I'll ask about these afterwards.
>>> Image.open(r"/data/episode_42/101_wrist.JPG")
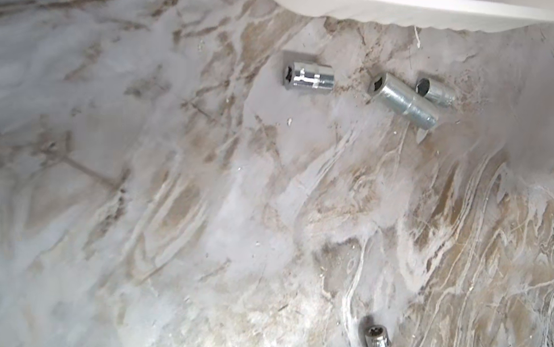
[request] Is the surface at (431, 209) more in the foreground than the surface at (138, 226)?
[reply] No
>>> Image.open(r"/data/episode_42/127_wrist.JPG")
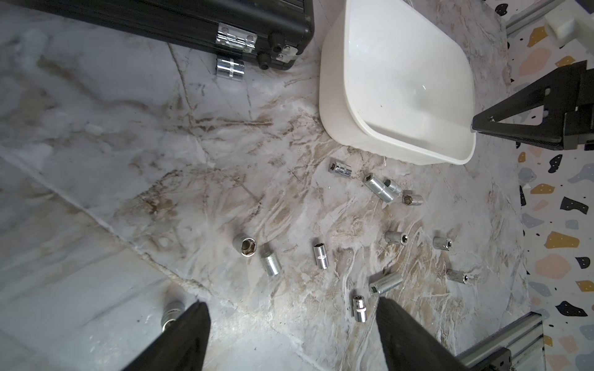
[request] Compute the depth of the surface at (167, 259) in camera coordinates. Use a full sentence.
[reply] The distance between the lens and the surface at (167, 259) is 17.9 centimetres.
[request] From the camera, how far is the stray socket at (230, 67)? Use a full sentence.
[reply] The stray socket at (230, 67) sits 20.0 centimetres from the camera.
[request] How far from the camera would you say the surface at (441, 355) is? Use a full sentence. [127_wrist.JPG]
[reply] Measured from the camera, the surface at (441, 355) is 6.1 centimetres away.
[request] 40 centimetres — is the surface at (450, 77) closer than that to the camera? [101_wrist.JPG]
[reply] Yes
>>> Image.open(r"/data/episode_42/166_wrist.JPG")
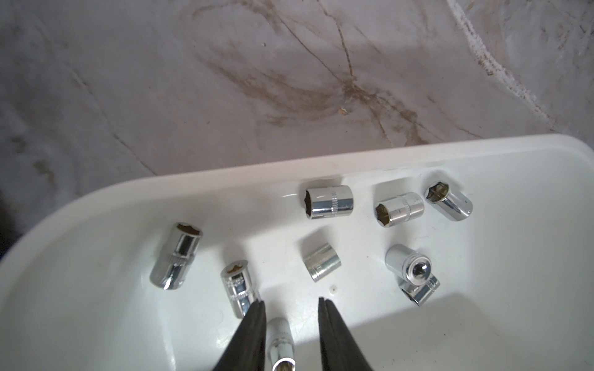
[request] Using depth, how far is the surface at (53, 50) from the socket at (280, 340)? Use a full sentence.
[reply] The vector from the surface at (53, 50) to the socket at (280, 340) has a length of 17.5 centimetres.
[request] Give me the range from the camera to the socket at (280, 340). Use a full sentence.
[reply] Along the camera's viewing axis, the socket at (280, 340) is 12.1 centimetres out.
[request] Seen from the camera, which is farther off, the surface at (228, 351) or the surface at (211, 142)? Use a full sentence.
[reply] For the surface at (228, 351) versus the surface at (211, 142), the deeper object is the surface at (211, 142).
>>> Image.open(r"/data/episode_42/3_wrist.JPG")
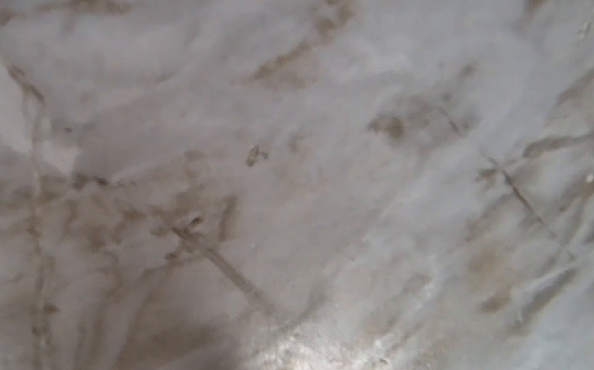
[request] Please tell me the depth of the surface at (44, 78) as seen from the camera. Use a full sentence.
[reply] The camera sees the surface at (44, 78) at a depth of 7.6 centimetres.
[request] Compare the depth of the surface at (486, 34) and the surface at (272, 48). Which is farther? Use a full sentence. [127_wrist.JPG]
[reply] Between the surface at (486, 34) and the surface at (272, 48), the greater distance from the camera belongs to the surface at (486, 34).
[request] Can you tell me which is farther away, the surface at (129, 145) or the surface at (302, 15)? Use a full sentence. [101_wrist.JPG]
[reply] As for the surface at (129, 145) and the surface at (302, 15), the farther away is the surface at (302, 15).
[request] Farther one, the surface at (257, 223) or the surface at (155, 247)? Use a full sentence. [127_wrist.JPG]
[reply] Of the surface at (257, 223) and the surface at (155, 247), the one farther from the camera is the surface at (257, 223).
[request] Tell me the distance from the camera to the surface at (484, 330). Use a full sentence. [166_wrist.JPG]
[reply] The surface at (484, 330) sits 14.4 centimetres from the camera.
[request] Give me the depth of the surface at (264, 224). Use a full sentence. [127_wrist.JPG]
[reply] The distance from the camera to the surface at (264, 224) is 22.0 centimetres.
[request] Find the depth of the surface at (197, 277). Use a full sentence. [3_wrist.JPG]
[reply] The surface at (197, 277) is at a depth of 9.1 centimetres.
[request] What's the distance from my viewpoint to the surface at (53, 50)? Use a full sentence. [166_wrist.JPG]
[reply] The distance between the lens and the surface at (53, 50) is 9.4 centimetres.
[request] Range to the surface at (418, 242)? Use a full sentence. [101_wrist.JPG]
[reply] The camera sees the surface at (418, 242) at a depth of 25.2 centimetres.
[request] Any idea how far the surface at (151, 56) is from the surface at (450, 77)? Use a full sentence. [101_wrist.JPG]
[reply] Measured in 3D, the distance from the surface at (151, 56) to the surface at (450, 77) is 19.4 centimetres.
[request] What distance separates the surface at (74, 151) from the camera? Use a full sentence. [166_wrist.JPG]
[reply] The surface at (74, 151) lies at roughly 10.0 centimetres from the camera.
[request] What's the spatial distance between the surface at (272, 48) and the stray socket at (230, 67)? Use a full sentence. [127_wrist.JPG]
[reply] The vector from the surface at (272, 48) to the stray socket at (230, 67) has a length of 4.6 centimetres.
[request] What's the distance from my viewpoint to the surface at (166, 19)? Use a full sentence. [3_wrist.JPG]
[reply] The distance between the camera and the surface at (166, 19) comes out to 8.1 centimetres.
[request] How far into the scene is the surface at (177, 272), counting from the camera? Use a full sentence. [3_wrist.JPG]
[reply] The depth at the surface at (177, 272) is 9.0 centimetres.
